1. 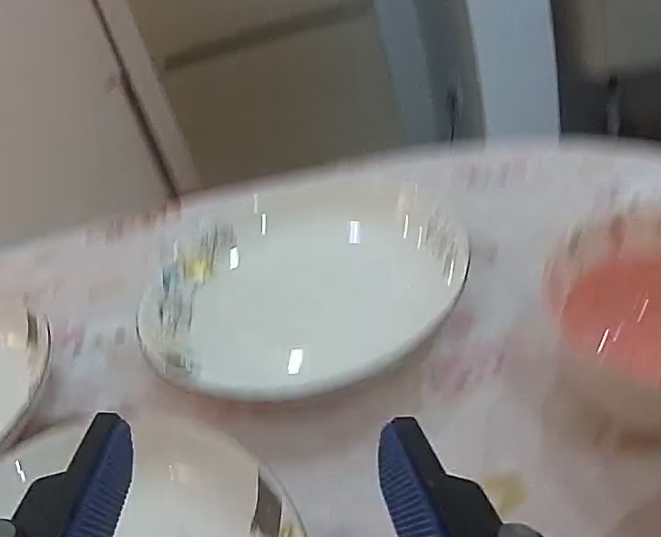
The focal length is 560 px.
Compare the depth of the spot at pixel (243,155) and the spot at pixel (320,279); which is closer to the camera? the spot at pixel (320,279)
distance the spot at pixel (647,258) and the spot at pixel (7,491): 32 centimeters
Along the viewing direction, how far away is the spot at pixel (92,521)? 8 centimeters
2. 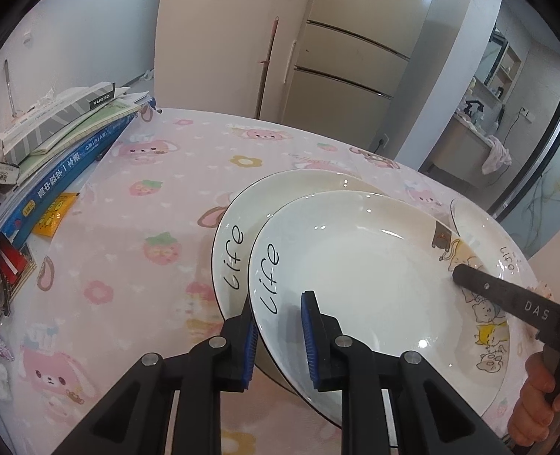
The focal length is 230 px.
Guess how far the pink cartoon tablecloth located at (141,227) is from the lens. 17 centimeters
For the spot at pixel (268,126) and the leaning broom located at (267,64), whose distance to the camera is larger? the leaning broom located at (267,64)
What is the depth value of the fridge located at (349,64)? 81 centimeters
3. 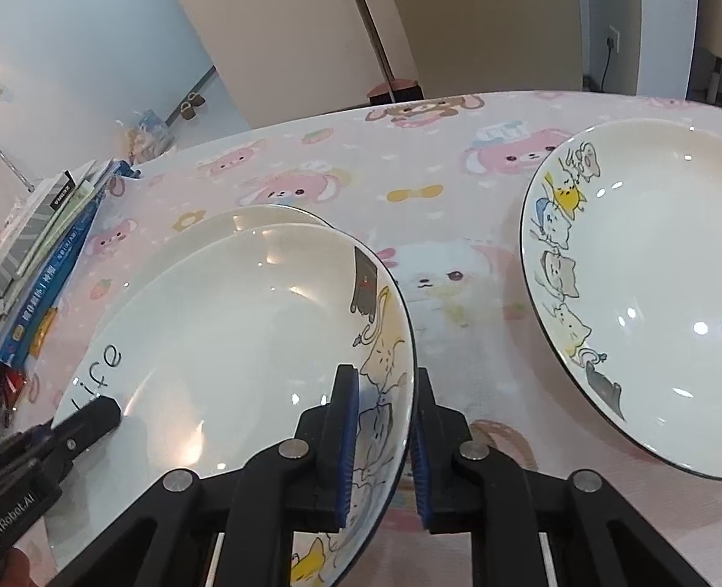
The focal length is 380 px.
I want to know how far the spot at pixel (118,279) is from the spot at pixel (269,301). 20 centimeters
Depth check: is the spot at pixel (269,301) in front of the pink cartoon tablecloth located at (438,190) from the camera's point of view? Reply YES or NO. YES
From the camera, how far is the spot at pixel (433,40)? 87 centimeters
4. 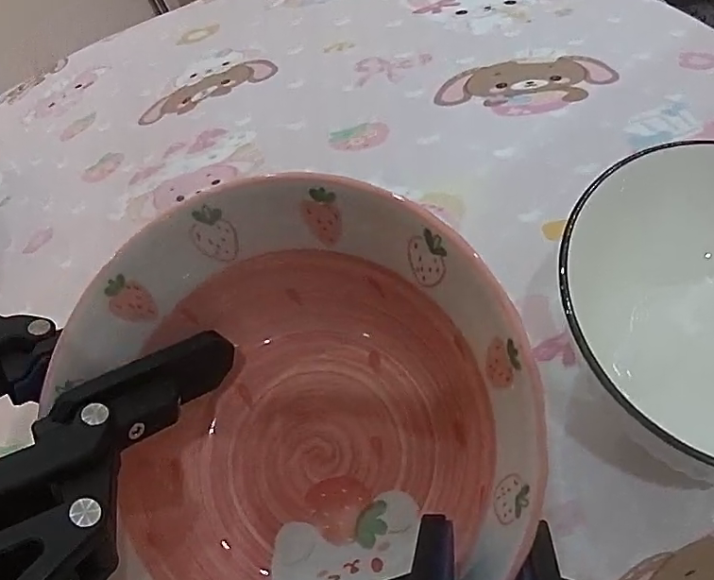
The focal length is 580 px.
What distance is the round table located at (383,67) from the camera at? 33 centimeters
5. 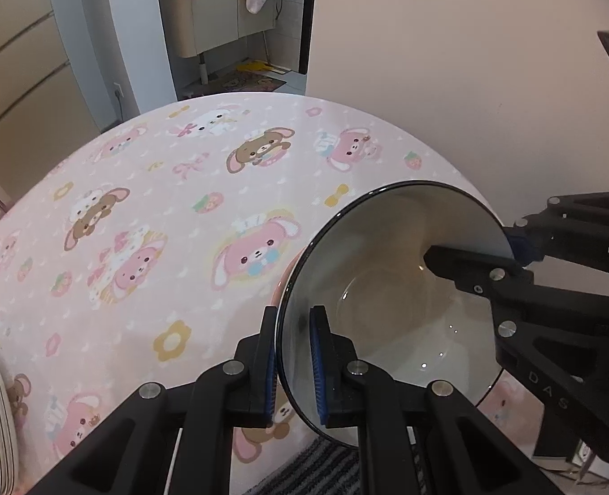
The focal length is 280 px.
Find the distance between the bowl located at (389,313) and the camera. 15 centimeters
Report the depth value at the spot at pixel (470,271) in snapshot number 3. 18 centimeters
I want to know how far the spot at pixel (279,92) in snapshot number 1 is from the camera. 122 centimeters
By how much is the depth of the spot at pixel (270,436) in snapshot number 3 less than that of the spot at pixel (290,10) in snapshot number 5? 123 centimeters
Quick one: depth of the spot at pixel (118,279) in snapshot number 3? 30 centimeters
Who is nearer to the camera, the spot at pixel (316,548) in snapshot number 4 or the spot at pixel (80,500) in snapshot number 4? the spot at pixel (80,500) in snapshot number 4
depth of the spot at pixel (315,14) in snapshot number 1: 114 centimeters
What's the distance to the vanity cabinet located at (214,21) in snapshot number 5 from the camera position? 104 centimeters
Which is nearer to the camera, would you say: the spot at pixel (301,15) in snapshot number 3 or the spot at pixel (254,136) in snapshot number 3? the spot at pixel (254,136) in snapshot number 3
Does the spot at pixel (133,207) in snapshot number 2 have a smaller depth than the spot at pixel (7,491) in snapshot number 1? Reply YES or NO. YES
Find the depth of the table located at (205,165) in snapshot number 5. 28 centimeters
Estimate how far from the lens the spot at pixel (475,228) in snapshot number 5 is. 11 centimeters
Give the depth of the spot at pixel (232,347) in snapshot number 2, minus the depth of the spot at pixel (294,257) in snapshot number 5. -16 centimeters
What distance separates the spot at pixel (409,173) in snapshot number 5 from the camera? 30 centimeters
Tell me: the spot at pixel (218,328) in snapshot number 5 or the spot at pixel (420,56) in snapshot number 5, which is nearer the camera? the spot at pixel (218,328) in snapshot number 5
